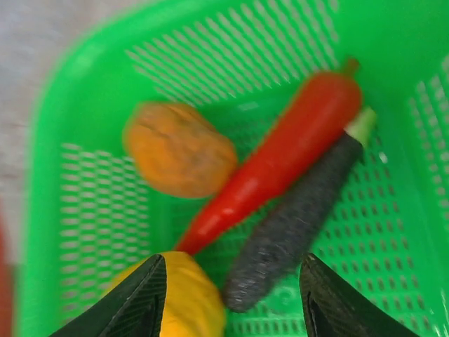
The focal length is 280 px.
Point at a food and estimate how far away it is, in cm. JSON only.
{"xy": [184, 159], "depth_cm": 17.9}
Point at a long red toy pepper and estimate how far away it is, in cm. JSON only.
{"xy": [326, 103], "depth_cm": 17.1}
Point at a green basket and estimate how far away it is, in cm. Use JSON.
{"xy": [233, 59], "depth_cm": 19.0}
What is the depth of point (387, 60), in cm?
17.2
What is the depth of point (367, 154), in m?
0.192
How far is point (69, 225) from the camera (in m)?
0.172
